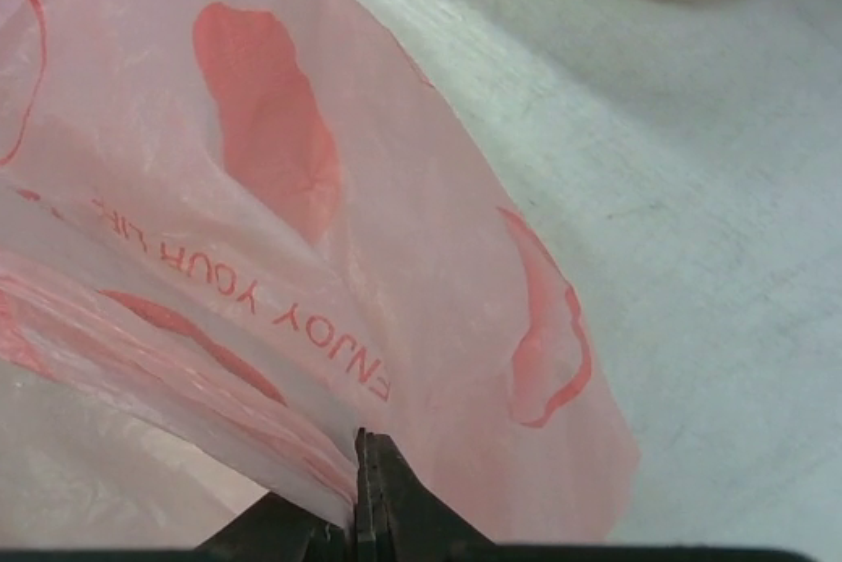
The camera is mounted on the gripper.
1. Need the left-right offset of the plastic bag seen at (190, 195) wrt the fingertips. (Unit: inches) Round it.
2 in to the left
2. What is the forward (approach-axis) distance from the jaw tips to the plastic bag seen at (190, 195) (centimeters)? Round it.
10 cm
